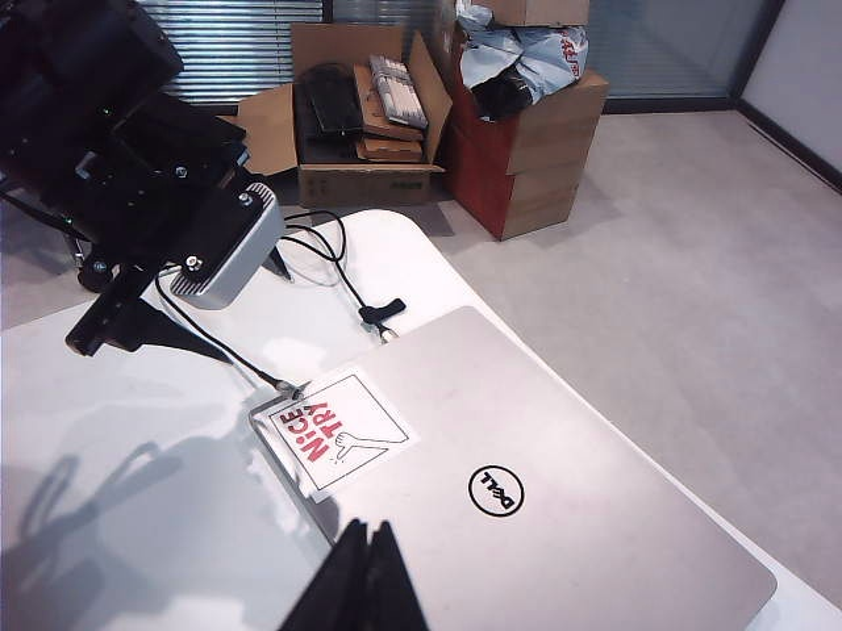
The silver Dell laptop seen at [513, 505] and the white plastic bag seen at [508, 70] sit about 51.1 inches from each other.
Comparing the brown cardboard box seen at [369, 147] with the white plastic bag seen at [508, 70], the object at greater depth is the brown cardboard box.
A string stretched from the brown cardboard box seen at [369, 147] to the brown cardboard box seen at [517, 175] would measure 18.3 inches.
